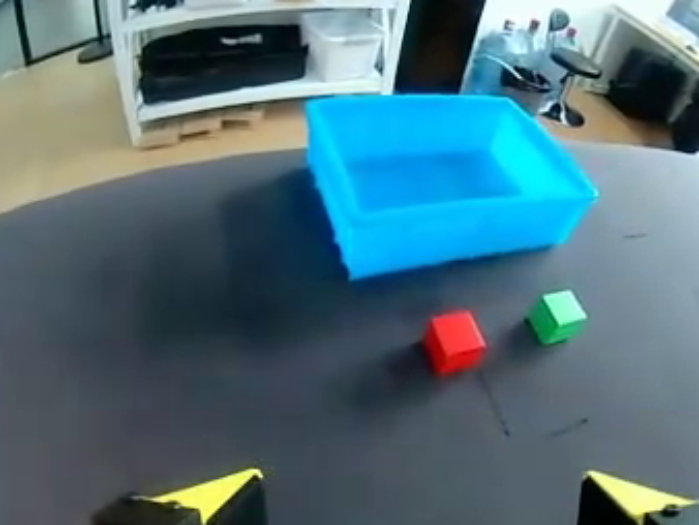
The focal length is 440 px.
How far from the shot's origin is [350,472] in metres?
0.243

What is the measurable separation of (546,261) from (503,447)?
0.621ft

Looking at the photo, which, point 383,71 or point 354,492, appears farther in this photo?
point 383,71

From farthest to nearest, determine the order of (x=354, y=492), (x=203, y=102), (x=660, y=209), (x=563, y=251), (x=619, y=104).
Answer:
(x=619, y=104), (x=203, y=102), (x=660, y=209), (x=563, y=251), (x=354, y=492)

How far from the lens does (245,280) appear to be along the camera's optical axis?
336mm

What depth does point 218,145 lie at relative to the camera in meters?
1.647

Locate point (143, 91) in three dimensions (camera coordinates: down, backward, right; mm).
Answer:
(-720, -1571, -869)

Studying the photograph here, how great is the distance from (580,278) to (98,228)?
0.456m

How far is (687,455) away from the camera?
24.4 centimetres

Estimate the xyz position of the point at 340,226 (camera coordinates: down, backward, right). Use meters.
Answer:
(-0.028, -0.336, -0.007)

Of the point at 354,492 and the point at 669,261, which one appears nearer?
the point at 354,492

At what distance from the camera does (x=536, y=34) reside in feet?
6.402

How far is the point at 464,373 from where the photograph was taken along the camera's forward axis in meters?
0.292

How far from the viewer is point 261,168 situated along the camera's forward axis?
0.431 metres

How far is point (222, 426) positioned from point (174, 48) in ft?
5.868

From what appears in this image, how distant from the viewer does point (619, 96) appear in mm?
2307

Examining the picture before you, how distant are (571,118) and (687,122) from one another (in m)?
0.818

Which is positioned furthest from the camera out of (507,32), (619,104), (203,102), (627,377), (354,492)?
(619,104)

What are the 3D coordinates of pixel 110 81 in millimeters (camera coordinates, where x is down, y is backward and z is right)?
(-1072, -2099, -1409)

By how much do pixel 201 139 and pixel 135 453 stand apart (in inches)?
64.37

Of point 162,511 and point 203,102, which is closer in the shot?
point 162,511

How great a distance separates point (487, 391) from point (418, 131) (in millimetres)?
276

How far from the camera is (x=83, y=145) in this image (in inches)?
65.43
